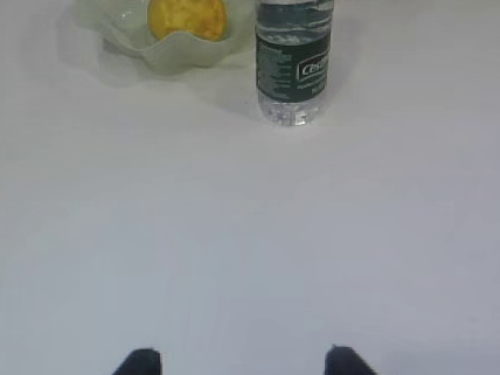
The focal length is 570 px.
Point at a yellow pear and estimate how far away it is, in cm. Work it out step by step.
Location: (187, 5)
Edges: (148, 8), (224, 8)
Size in the image = 224 - 148 = 76 px
Physical size: about 7.3 cm
Distance = focal length * physical size / size in the image = 570 * 7.3 / 76 = 54.8 cm
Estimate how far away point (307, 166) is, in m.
0.473
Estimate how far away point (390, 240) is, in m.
0.420
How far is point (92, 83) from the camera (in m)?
0.565
